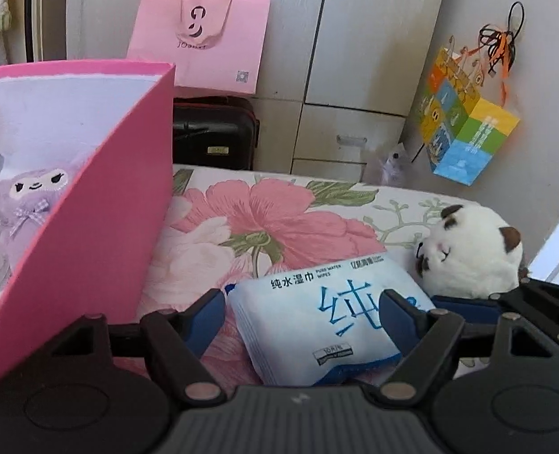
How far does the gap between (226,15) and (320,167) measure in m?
0.574

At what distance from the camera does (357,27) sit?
0.766 metres

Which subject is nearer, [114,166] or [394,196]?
[114,166]

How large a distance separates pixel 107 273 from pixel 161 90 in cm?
11.1

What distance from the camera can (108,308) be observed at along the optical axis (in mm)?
128

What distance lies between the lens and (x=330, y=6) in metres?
0.720

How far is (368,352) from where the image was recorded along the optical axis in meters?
0.164

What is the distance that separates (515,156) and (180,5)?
79.0 centimetres

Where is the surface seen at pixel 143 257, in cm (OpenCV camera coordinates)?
(-8.2, 1.9, 19.0)

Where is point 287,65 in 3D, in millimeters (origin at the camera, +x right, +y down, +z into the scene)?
(17, -435, 826)

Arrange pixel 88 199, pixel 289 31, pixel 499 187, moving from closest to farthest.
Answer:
pixel 88 199
pixel 499 187
pixel 289 31

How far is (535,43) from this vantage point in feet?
1.401

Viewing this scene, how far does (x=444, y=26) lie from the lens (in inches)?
29.62

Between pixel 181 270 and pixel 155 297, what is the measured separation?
2.7cm

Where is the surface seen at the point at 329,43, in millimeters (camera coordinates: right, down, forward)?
(130, -495, 793)

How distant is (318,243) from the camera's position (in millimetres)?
249

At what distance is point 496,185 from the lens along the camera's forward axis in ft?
1.865

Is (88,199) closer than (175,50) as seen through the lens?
Yes

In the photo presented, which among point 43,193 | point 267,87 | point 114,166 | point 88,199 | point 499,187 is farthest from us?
point 267,87

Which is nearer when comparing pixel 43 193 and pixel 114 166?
pixel 114 166

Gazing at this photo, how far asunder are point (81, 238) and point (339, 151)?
997mm

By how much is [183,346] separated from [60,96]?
228mm

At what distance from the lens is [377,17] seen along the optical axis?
747 millimetres
